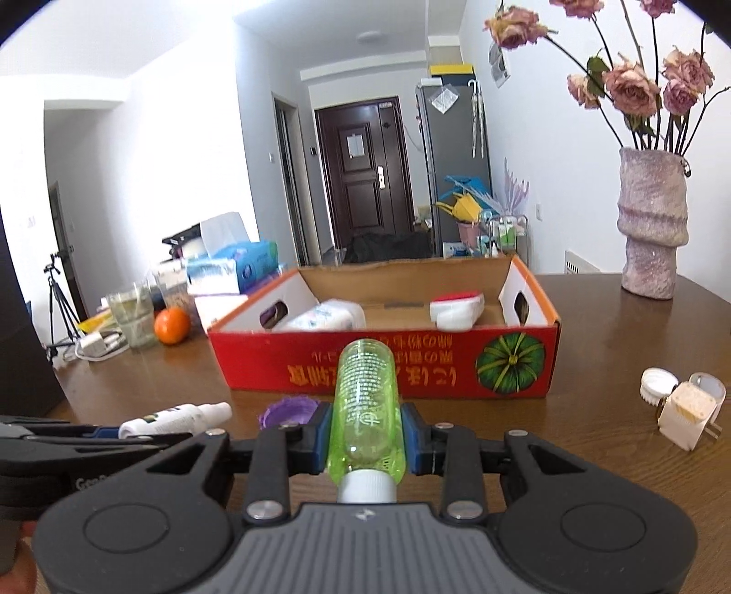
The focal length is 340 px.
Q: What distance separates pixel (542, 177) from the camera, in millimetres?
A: 1471mm
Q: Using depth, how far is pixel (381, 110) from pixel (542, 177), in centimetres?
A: 334.6cm
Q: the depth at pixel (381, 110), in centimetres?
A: 391.8cm
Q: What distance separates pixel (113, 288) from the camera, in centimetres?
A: 306.7cm
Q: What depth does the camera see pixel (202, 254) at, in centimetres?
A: 49.7cm
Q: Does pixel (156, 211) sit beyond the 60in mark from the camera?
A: yep
